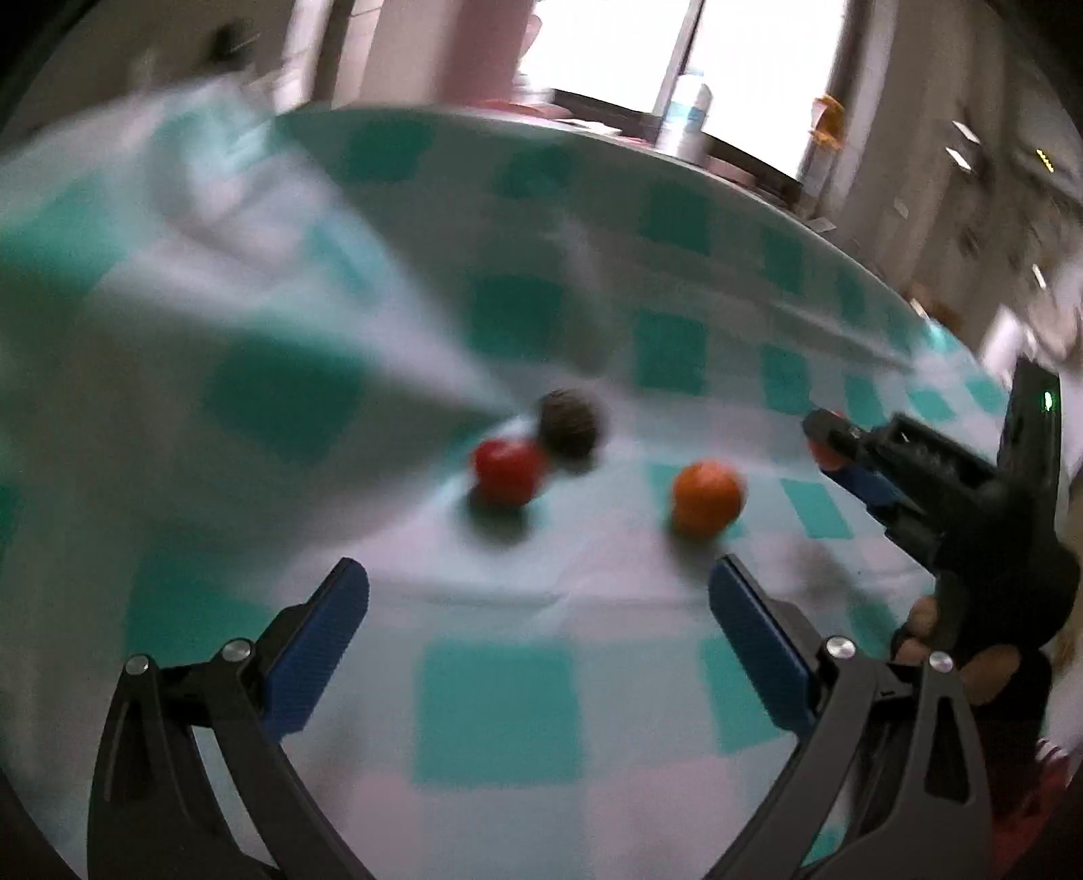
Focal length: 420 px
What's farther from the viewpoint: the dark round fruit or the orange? The dark round fruit.
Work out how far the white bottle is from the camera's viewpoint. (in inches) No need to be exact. Approximately 27 inches.
